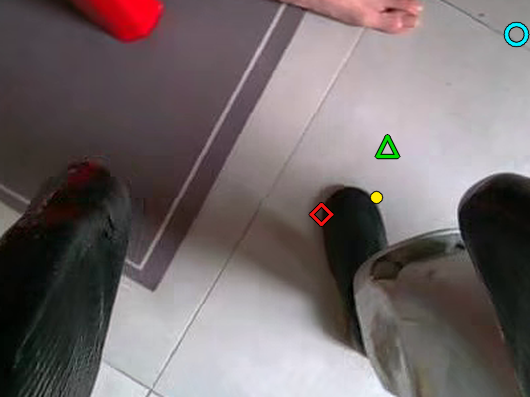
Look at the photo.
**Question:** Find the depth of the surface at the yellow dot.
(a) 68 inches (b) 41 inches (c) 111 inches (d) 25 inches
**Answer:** d

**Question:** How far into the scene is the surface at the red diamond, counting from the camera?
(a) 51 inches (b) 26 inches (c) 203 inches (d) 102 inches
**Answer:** b

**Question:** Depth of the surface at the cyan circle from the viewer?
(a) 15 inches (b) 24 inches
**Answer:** b

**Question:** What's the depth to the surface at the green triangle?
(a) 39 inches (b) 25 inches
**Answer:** b

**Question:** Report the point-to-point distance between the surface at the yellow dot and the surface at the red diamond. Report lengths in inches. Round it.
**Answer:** 3 inches

